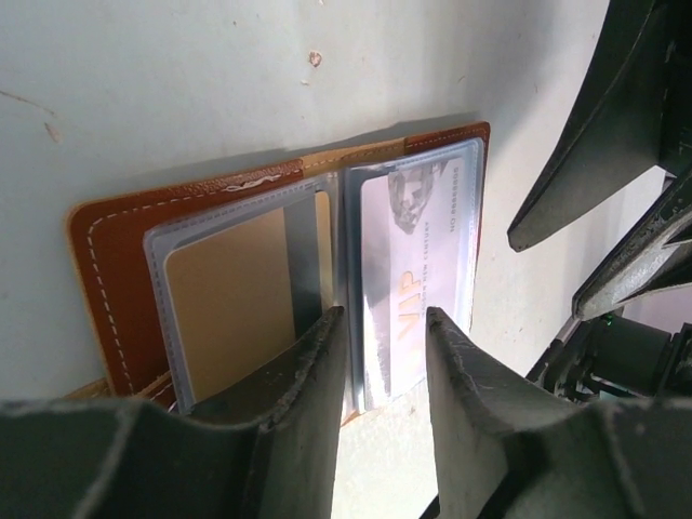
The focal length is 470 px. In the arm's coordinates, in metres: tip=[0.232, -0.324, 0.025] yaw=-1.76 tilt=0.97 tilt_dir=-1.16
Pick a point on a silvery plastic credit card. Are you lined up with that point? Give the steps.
Silvery plastic credit card: pixel (416, 250)
Going straight down, the gripper lands at: (364, 308)
Gap right in the image ≈ 0.026 m
Gap up in the image ≈ 0.013 m
Image right, in the arm's axes = (cos(yaw), sin(yaw)) = (cos(-1.76), sin(-1.76)) = (-0.188, -0.982)
Image up, in the arm's axes = (-sin(yaw), cos(yaw)) = (0.982, -0.188)
Move = gap right × image right + gap up × image up = 0.026 × (-0.188, -0.982) + 0.013 × (0.982, -0.188) = (0.008, -0.028) m
Goal = tip + move = (0.232, -0.324) + (0.008, -0.028) = (0.240, -0.352) m
Length of the move = √(0.008² + (-0.028)²) = 0.029 m
Lined up (within 0.02 m)? 0.029 ≥ 0.02, so no
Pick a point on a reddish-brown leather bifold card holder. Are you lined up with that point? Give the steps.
Reddish-brown leather bifold card holder: pixel (107, 254)
Going straight down, the gripper lands at: (364, 308)
Gap right in the image ≈ -0.069 m
Gap up in the image ≈ 0.039 m
Image right, in the arm's axes = (cos(yaw), sin(yaw)) = (cos(-1.76), sin(-1.76)) = (-0.188, -0.982)
Image up, in the arm's axes = (-sin(yaw), cos(yaw)) = (0.982, -0.188)
Move = gap right × image right + gap up × image up = -0.069 × (-0.188, -0.982) + 0.039 × (0.982, -0.188) = (0.051, 0.060) m
Goal = tip + move = (0.232, -0.324) + (0.051, 0.060) = (0.283, -0.264) m
Length of the move = √(0.051² + 0.060²) = 0.079 m
Lined up (within 0.02 m)? 0.079 ≥ 0.02, so no
